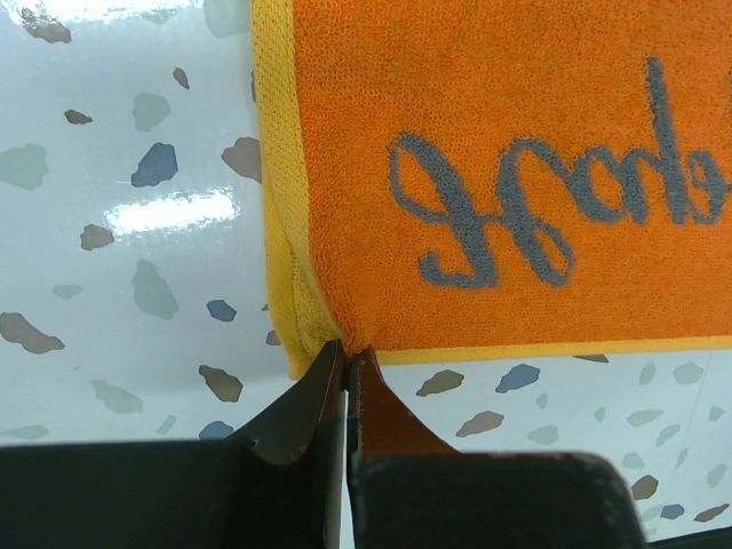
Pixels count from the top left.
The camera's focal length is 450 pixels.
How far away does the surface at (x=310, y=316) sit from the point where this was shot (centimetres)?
14.8 cm
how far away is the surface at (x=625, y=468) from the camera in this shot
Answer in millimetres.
215 mm
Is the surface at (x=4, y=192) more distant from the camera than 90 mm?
Yes
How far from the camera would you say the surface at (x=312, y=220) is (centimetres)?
13.4 cm
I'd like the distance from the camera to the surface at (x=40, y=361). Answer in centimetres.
14.7 cm
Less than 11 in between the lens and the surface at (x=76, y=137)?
Yes
